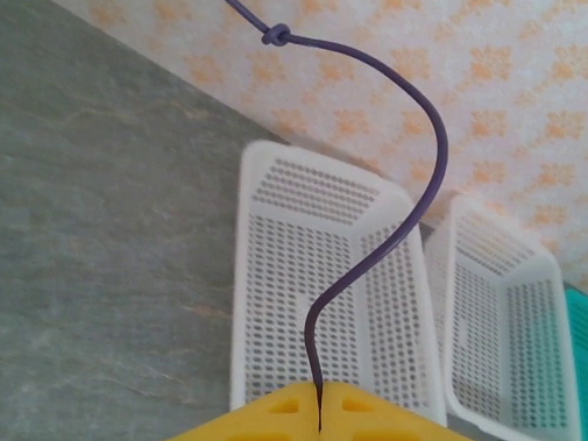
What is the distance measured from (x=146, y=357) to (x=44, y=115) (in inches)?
11.96

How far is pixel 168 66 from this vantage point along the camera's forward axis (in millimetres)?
662

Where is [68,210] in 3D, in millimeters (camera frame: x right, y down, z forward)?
(-247, -11, 510)

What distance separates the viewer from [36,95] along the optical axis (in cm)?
54.9

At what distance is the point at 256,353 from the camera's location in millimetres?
540

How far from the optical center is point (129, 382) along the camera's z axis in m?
0.47

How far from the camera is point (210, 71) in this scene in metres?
0.65

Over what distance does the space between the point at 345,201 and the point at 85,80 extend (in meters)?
0.37

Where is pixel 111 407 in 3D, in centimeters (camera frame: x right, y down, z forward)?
(-17.9, 18.4, 44.8)

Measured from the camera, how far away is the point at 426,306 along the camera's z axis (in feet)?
1.87

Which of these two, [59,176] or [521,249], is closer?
[59,176]

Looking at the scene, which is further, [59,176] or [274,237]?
[274,237]

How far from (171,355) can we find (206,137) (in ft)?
0.99

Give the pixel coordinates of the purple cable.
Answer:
(441, 154)

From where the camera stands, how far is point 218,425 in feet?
0.24

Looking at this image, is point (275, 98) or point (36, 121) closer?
point (36, 121)

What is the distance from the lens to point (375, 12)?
531 mm

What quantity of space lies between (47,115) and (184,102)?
0.581ft
